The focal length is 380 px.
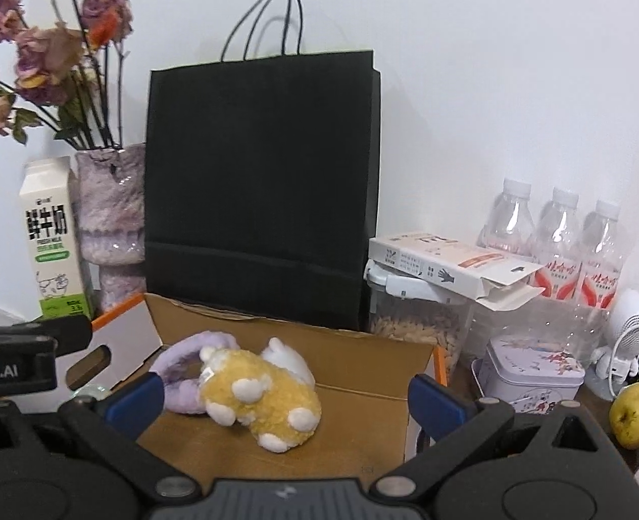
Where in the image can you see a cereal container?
(418, 322)

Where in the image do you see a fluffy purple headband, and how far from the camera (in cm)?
[181, 368], 30.2 cm

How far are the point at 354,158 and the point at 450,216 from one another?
17.0cm

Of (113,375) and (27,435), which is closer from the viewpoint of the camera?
(27,435)

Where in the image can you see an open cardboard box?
(388,378)

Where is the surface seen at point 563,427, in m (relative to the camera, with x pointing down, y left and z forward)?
(0.039, -0.061, 0.071)

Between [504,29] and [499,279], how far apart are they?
0.975 ft

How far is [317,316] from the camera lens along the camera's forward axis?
0.367 metres

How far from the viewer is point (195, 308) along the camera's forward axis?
0.383m

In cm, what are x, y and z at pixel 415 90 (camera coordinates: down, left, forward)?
(-19.4, -11.2, 39.0)

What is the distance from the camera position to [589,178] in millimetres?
357

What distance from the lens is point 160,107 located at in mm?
357

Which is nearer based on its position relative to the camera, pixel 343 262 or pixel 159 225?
pixel 343 262

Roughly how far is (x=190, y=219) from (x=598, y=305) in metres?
0.470

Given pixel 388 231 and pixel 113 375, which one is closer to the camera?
pixel 113 375

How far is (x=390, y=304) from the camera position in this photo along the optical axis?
363 mm

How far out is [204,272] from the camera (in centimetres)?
39.1

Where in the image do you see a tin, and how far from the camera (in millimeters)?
(534,373), 302 millimeters

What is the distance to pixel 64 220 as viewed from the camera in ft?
1.301

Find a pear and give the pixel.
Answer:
(638,411)

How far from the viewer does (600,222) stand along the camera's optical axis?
13.61 inches

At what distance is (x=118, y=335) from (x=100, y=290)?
14.7cm

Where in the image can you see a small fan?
(630, 343)
